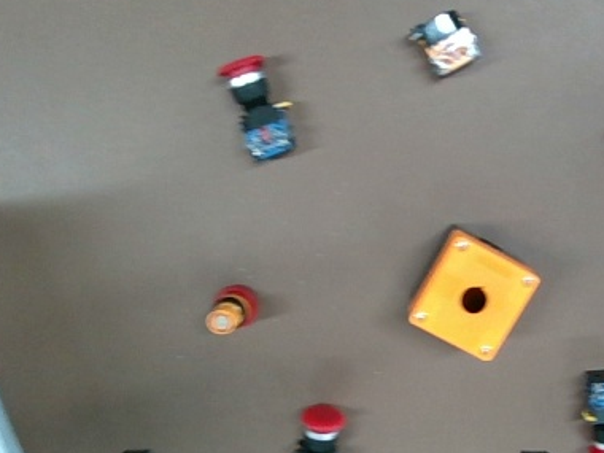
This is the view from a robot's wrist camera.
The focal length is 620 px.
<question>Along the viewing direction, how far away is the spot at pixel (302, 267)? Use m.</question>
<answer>The spot at pixel (302, 267) appears at a camera distance of 0.536 m.</answer>
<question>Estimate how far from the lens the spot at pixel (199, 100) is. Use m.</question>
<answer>The scene depth at the spot at pixel (199, 100) is 0.526 m.</answer>
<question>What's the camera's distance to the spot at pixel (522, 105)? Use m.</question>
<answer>The z-distance from the camera to the spot at pixel (522, 105) is 0.484 m.</answer>
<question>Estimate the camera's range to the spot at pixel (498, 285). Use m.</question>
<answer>Seen from the camera, the spot at pixel (498, 285) lies at a depth of 0.448 m.</answer>
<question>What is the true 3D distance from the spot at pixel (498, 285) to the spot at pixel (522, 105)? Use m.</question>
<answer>The distance separating the spot at pixel (498, 285) and the spot at pixel (522, 105) is roughly 0.149 m.</answer>
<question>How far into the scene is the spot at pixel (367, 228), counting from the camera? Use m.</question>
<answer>Measured from the camera, the spot at pixel (367, 228) is 0.521 m away.</answer>
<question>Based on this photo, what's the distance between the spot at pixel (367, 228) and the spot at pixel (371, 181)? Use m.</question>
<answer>The spot at pixel (367, 228) and the spot at pixel (371, 181) are 0.039 m apart.</answer>
